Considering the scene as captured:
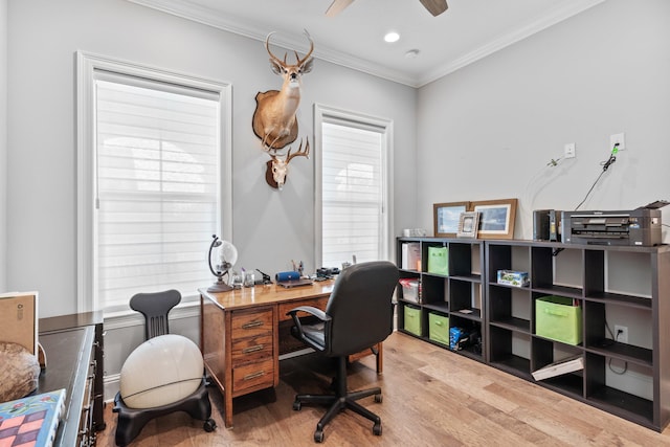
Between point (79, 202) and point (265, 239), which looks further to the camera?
point (265, 239)

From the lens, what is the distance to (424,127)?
3.90 m

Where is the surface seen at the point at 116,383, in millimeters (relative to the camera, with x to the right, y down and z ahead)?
(-1529, 1122, 2326)

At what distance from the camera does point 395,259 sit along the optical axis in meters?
3.75

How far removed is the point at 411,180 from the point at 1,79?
11.4 ft

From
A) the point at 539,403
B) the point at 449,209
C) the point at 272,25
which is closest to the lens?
the point at 539,403

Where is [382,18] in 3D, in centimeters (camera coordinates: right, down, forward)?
(39, -170, 274)

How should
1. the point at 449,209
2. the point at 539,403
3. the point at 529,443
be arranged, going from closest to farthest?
the point at 529,443
the point at 539,403
the point at 449,209

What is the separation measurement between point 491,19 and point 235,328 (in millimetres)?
3136

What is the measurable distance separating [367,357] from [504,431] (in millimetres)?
1265

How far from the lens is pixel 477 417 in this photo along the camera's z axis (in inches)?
83.4

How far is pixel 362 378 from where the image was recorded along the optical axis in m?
2.66

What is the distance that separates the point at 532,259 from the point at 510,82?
1.64 meters

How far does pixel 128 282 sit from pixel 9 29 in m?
1.72

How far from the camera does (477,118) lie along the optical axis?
333 centimetres

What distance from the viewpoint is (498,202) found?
122 inches

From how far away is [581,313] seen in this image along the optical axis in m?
2.35

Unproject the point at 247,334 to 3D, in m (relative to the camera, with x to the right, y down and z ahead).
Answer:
(-0.55, 0.70, 2.09)

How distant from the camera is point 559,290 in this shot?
2.49 m

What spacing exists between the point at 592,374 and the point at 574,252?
0.87 meters

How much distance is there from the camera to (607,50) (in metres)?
2.43

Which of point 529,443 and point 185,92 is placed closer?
point 529,443

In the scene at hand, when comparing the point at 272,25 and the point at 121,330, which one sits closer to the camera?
the point at 121,330
